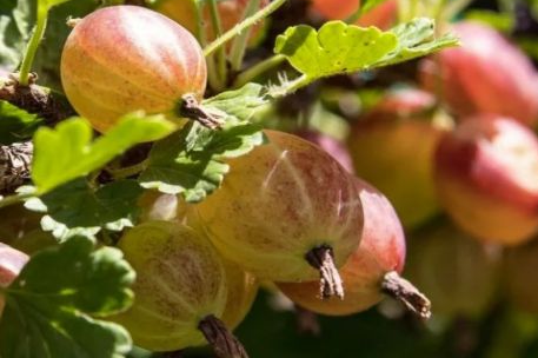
**Question:** What's the actual width across the ripe pink gooseberry seen at (367, 266)? Reply in plain English.
**Answer:** That'd be about 1.5 cm.

**Question:** how far away is the red-blushed fruit seen at (285, 213) from the camera in this shot
Reply in plain English.
**Answer:** I'd estimate 22.4 cm.

**Question:** What's the minimum gripper opening that fits around the red-blushed fruit seen at (285, 213)? Reply in plain English.
**Answer:** My estimate is 1.8 cm.

**Question:** Depth estimate for the ripe pink gooseberry seen at (367, 266), please. Reply in plain English.
**Answer:** 23.4 cm or so.

